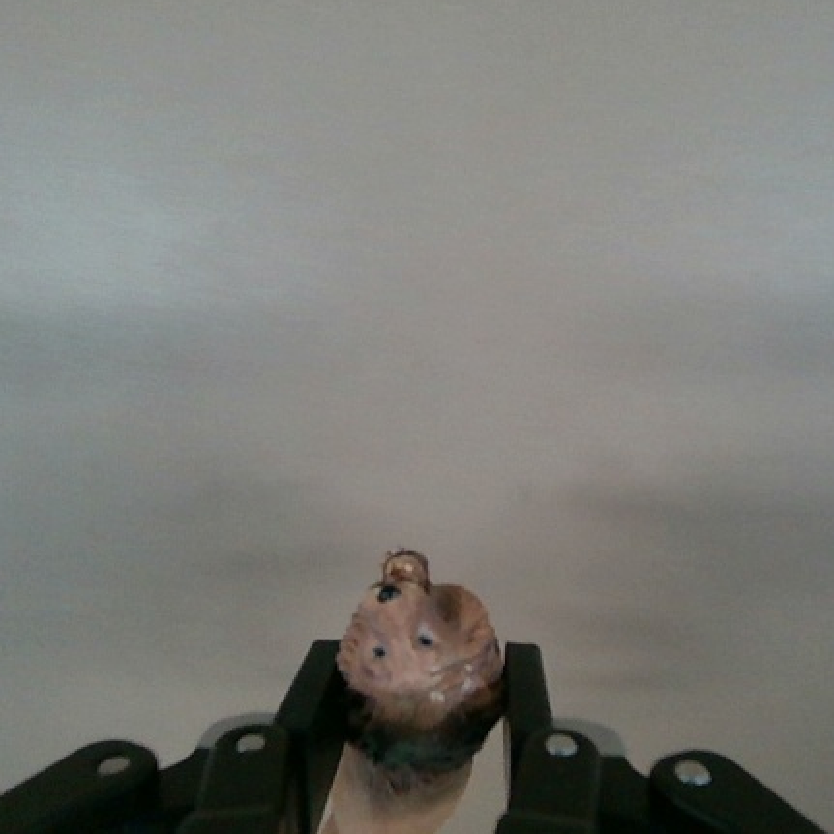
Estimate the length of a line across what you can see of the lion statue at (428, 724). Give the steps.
Real span: about 2.6 cm
Edge pixels: (351, 717), (489, 731)
Span in the image = sqrt((489 - 351)^2 + (731 - 717)^2) = 139 px
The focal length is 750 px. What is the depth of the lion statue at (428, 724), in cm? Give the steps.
Depth = focal length * real span / span in the image = 750 * 2.6 / 139 = 14.0 cm
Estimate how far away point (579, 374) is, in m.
0.291
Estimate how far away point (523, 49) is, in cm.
27.0
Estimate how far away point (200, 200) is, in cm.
28.6
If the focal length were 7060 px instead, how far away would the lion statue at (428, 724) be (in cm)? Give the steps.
Depth = focal length * real span / span in the image = 7060 * 2.6 / 139 = 132.1 cm
